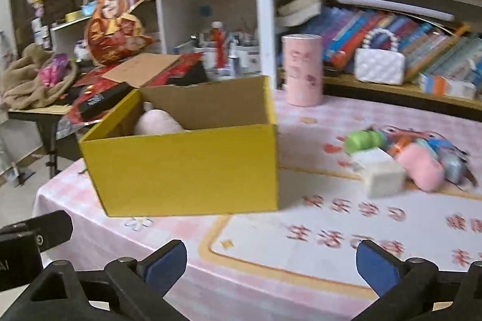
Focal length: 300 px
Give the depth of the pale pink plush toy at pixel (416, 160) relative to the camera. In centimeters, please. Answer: Somewhere near 39.6 cm.
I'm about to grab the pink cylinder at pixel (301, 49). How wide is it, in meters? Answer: The pink cylinder at pixel (301, 49): about 0.085 m.
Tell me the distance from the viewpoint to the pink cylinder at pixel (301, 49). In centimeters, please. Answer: Roughly 61.3 cm from the viewpoint.
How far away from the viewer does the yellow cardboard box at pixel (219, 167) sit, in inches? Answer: The camera is 13.3 in from the yellow cardboard box at pixel (219, 167).
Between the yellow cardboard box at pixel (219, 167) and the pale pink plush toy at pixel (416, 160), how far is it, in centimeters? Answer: Just about 27.3 cm.
